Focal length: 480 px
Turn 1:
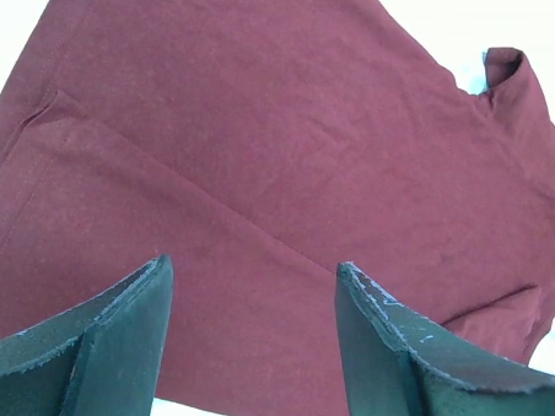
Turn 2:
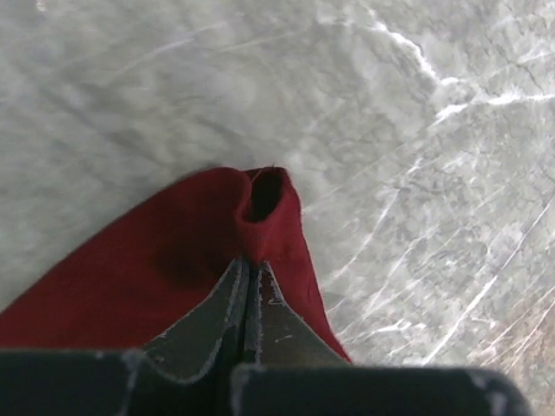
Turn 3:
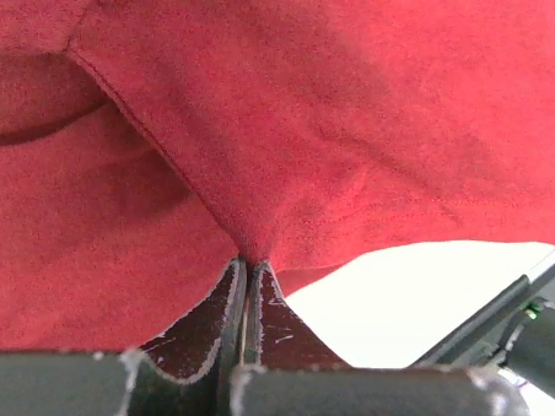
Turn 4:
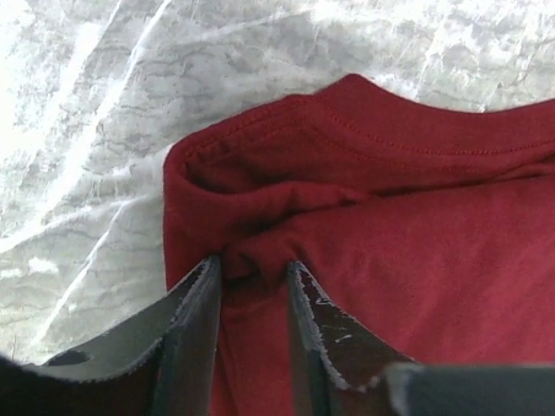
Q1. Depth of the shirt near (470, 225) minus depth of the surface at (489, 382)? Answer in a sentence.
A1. The additional distance from the camera to the shirt near (470, 225), beyond the surface at (489, 382), is 15.6 centimeters.

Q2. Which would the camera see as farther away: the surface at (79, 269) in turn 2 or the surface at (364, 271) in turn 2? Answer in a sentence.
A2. Between the surface at (79, 269) in turn 2 and the surface at (364, 271) in turn 2, the one lying at greater depth is the surface at (364, 271) in turn 2.

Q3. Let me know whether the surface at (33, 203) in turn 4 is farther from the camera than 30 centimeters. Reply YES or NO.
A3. NO

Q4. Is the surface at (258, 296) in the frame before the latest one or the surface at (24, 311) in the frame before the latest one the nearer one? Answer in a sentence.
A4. Of the surface at (258, 296) in the frame before the latest one and the surface at (24, 311) in the frame before the latest one, the lower depth value goes to the surface at (258, 296) in the frame before the latest one.

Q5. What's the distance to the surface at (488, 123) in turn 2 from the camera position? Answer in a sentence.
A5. From the lens, the surface at (488, 123) in turn 2 is about 26.4 centimeters away.

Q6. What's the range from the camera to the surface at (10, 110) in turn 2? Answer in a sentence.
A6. The surface at (10, 110) in turn 2 appears at a camera distance of 14.9 centimeters.

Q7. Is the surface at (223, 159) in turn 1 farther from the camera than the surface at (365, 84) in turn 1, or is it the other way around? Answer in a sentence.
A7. Between the surface at (223, 159) in turn 1 and the surface at (365, 84) in turn 1, the object deeper in the scene is the surface at (365, 84) in turn 1.

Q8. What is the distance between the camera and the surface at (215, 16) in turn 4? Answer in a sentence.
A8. By my estimate, the surface at (215, 16) in turn 4 is 14.3 centimeters from the camera.

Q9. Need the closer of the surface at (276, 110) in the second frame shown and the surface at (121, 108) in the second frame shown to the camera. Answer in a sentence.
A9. Between the surface at (276, 110) in the second frame shown and the surface at (121, 108) in the second frame shown, the one more in the foreground is the surface at (121, 108) in the second frame shown.

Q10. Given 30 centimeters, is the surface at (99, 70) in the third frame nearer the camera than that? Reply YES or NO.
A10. YES

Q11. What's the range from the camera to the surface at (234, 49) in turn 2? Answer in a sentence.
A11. The depth of the surface at (234, 49) in turn 2 is 17.9 centimeters.

